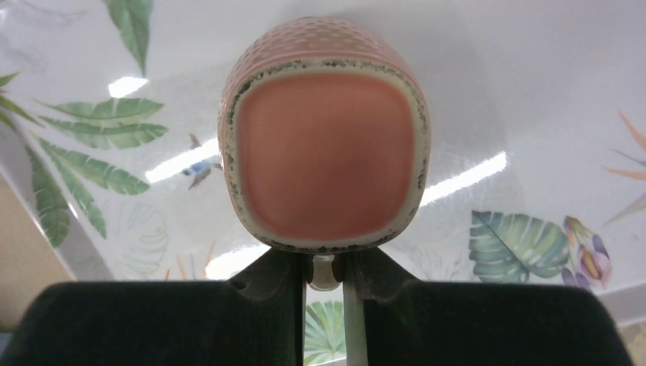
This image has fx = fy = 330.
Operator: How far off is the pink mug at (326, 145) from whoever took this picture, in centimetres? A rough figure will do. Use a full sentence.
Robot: From the lens, the pink mug at (326, 145) is about 7 cm away.
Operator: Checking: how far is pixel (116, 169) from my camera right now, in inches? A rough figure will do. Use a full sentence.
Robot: The distance between the lens and pixel (116, 169) is 8 in.
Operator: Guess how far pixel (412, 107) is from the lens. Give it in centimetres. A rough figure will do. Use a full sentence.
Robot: Pixel (412, 107) is at a depth of 8 cm.
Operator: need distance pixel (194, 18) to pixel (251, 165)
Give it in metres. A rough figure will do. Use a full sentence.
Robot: The Euclidean distance from pixel (194, 18) to pixel (251, 165) measures 0.14 m.
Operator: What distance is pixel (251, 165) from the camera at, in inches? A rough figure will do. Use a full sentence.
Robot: Pixel (251, 165) is at a depth of 3 in.
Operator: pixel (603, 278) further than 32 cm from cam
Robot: No
